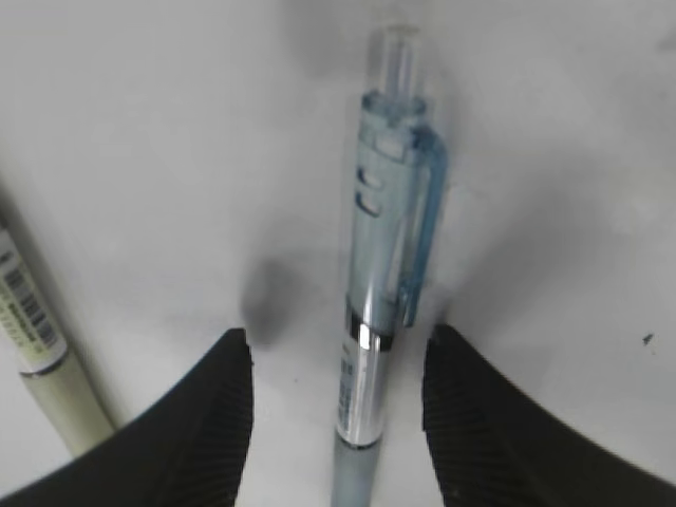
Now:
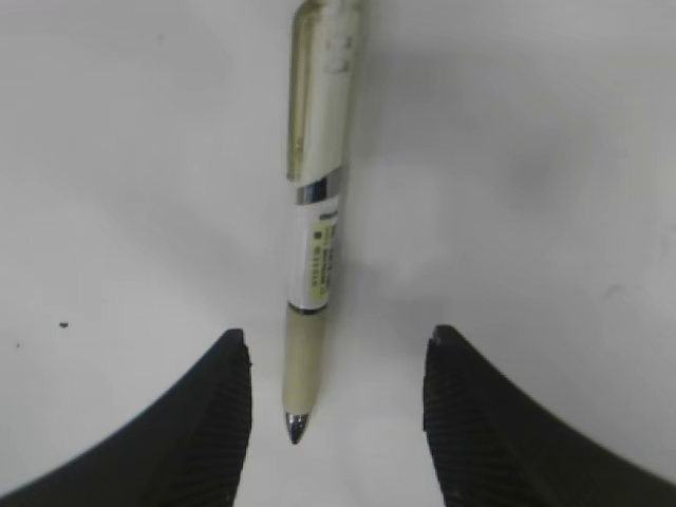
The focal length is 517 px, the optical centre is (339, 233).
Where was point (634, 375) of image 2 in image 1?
hidden
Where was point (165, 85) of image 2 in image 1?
out of view
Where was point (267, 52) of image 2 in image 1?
out of view
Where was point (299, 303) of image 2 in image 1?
[21, 366]
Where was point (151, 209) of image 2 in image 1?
out of view
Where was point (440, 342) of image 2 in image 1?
on the gripper
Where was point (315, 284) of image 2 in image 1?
[23, 344]
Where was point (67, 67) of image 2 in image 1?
out of view
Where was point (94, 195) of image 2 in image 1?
out of view
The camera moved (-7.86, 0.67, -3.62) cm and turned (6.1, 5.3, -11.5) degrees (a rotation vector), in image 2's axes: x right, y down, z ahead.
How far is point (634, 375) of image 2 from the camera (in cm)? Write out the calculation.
Same point in image 1: hidden, so can't triangulate
Depth by eye ≈ 15.8 cm
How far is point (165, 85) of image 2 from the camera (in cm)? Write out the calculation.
Same point in image 1: out of view, so can't triangulate
Depth by eye ≈ 13.2 cm
